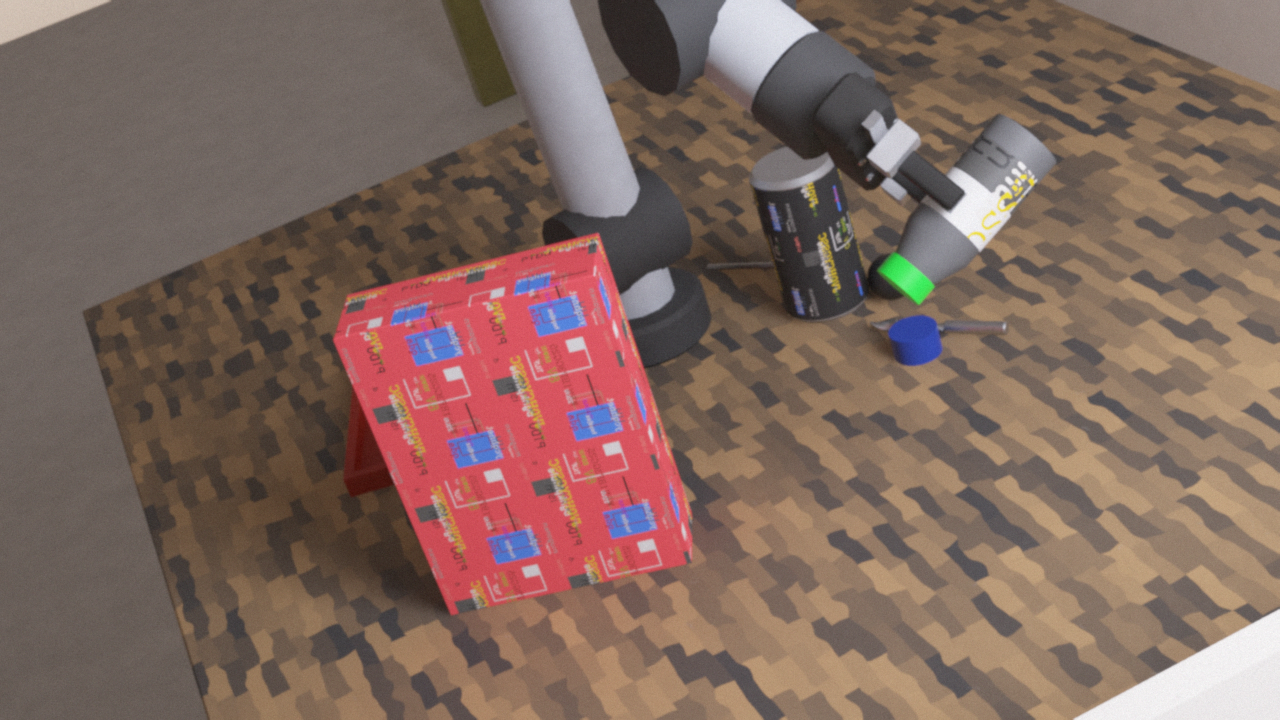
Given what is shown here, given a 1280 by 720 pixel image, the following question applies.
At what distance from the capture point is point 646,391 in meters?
1.18

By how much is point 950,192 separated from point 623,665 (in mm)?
354

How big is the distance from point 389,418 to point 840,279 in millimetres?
399

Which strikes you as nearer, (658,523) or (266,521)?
(658,523)

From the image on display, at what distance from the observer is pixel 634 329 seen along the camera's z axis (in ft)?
4.64

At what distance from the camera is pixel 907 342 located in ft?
4.33

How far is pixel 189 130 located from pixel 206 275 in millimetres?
2637

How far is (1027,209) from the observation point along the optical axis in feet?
4.83

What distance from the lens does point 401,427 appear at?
1155 millimetres

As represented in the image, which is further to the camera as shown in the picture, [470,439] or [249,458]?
[249,458]

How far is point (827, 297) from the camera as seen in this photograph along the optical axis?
1397 mm

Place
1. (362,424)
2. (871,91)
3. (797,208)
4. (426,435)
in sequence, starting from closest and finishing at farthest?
(871,91), (426,435), (797,208), (362,424)

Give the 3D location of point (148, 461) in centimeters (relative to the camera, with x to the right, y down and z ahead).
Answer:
(-40.1, 8.3, 152.9)

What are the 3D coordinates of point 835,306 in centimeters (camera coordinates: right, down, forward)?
(14.6, -4.0, 140.2)

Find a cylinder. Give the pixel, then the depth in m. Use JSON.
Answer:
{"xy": [915, 340], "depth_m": 1.317}

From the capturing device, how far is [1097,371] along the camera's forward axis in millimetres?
1259

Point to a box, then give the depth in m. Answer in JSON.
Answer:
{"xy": [518, 425], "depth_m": 1.153}

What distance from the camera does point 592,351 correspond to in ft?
3.69

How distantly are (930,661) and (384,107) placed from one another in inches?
126.33
